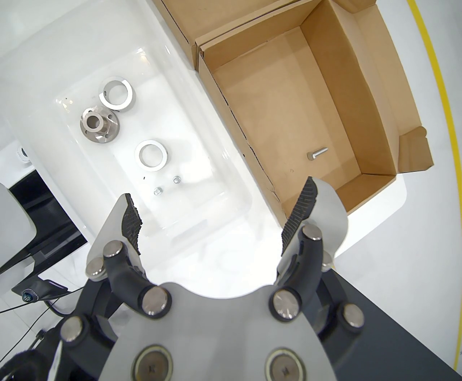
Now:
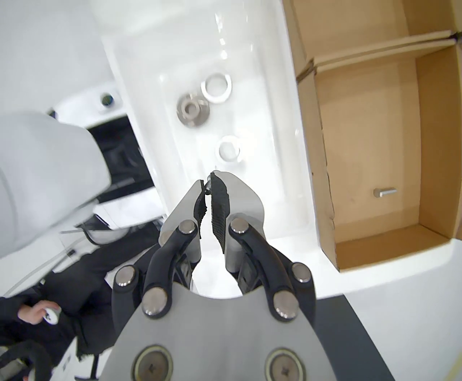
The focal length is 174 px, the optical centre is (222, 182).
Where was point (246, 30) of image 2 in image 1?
[133, 36]
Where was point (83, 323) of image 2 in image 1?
out of view
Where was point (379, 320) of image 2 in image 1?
[379, 284]
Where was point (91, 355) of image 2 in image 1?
out of view
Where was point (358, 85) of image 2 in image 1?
[256, 62]
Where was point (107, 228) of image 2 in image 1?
[66, 292]
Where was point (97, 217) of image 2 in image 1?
[51, 283]
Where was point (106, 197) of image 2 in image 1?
[56, 257]
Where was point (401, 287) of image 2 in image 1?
[384, 245]
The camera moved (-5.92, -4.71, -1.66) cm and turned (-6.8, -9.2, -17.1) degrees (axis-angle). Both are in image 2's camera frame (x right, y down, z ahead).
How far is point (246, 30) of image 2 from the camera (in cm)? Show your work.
In image 1: (133, 36)
Lens distortion: too large to triangulate
Depth ≈ 25.9 cm
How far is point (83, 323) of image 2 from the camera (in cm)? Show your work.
In image 1: out of view, so can't triangulate
Depth ≈ 77.6 cm
